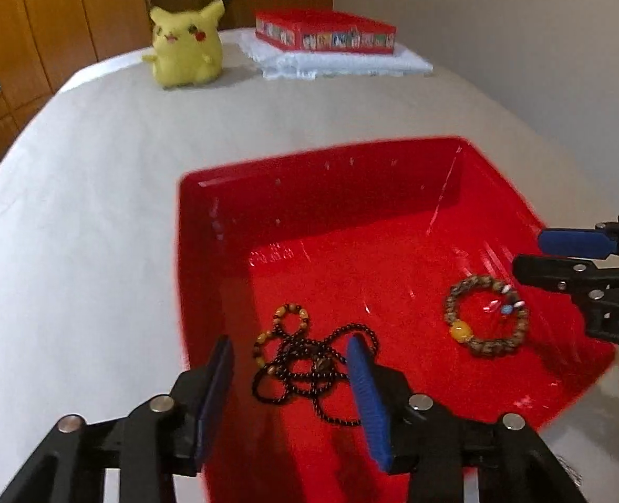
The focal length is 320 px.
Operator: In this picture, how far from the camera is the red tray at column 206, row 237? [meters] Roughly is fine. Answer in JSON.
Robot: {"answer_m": 0.24}
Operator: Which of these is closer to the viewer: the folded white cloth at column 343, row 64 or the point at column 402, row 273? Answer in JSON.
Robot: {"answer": "point at column 402, row 273"}
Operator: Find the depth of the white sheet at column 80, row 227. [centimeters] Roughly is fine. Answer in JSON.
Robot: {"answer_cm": 27}
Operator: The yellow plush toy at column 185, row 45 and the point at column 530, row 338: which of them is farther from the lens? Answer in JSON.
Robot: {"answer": "yellow plush toy at column 185, row 45"}
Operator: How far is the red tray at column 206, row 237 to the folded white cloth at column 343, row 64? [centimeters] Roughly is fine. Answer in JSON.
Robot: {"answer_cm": 45}
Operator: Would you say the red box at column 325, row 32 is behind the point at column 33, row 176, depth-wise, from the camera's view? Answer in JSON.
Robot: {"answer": true}
